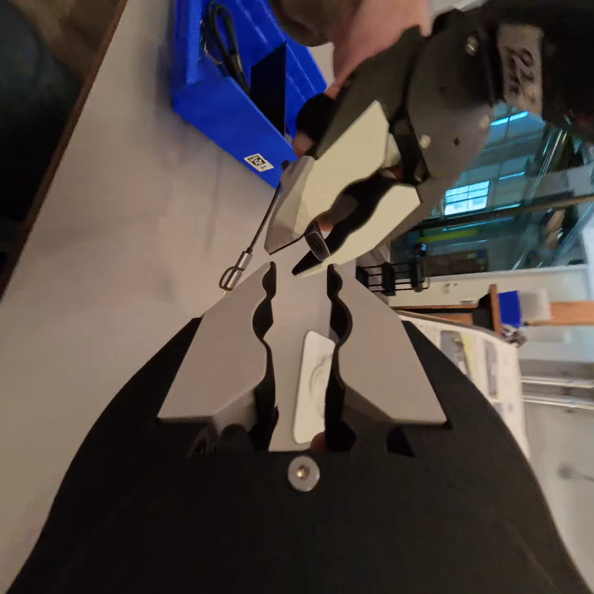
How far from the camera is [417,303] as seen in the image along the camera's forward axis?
162.19 inches

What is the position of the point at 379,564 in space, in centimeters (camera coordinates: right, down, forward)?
(1.2, 4.0, 4.0)

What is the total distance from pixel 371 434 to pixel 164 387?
5.3 centimetres

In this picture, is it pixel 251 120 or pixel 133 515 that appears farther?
pixel 251 120

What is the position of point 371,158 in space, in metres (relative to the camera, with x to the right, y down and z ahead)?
(0.040, -0.074, 0.138)

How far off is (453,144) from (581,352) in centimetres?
436.2

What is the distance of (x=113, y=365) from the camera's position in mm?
257

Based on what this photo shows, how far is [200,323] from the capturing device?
0.301 ft

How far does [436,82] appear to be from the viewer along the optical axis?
0.126 metres

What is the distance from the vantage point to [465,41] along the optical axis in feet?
0.397

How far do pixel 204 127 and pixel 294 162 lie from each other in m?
0.259

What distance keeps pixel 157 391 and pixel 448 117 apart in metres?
0.182

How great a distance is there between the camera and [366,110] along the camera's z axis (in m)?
0.125

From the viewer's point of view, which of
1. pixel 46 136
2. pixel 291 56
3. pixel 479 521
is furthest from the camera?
pixel 291 56

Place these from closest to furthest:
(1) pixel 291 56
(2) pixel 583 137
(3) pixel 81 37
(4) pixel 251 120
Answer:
(2) pixel 583 137 < (4) pixel 251 120 < (1) pixel 291 56 < (3) pixel 81 37

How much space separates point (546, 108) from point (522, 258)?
551.1 cm

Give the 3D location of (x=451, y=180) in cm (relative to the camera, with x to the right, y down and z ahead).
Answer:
(10.0, -7.6, 16.7)

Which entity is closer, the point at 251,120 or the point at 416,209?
the point at 416,209

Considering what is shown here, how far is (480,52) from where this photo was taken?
0.126m

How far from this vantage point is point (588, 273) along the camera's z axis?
3134 millimetres

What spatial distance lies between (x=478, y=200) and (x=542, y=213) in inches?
38.48

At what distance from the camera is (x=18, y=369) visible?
0.665 ft

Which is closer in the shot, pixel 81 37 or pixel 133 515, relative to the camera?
pixel 133 515
